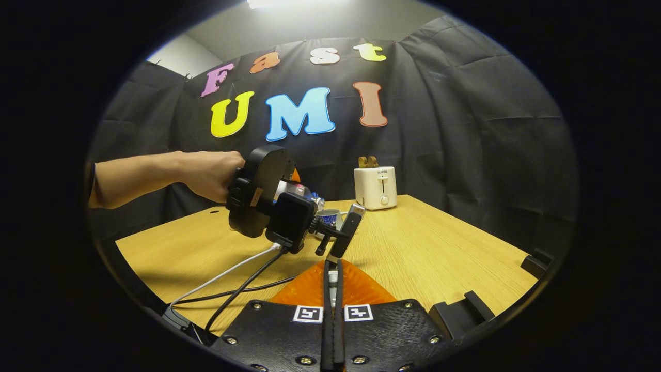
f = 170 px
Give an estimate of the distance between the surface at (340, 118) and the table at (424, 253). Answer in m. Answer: 0.736 metres
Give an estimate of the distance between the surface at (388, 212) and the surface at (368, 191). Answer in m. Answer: 0.106 metres
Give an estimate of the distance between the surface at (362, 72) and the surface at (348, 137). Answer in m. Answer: 0.496 metres
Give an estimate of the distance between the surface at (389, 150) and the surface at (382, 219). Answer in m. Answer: 0.462 metres
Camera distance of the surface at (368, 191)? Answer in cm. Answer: 55.6 centimetres
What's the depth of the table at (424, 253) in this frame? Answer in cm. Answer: 22.9 centimetres
